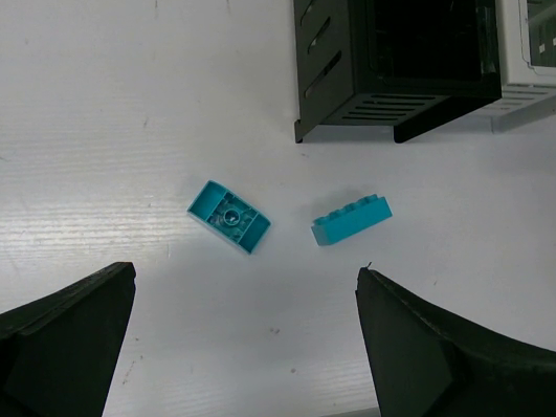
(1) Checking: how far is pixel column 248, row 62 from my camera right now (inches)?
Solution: 14.9
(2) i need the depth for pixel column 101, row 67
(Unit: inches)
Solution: 13.7
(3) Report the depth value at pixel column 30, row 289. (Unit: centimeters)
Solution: 31.8
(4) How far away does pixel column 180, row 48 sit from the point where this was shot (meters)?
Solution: 0.364
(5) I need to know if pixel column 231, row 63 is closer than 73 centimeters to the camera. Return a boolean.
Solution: true
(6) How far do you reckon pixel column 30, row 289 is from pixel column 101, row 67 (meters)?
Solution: 0.193
